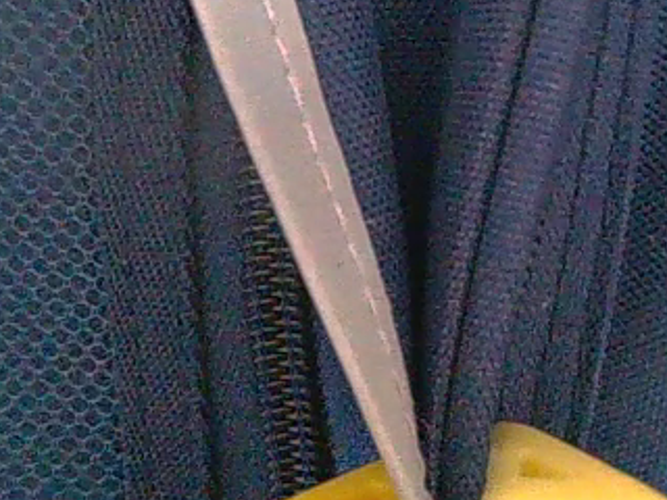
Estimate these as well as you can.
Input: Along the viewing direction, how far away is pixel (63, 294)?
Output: 10.9 centimeters
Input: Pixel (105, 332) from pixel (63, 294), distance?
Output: 0.7 centimeters
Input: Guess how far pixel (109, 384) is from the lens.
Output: 10.9 centimeters
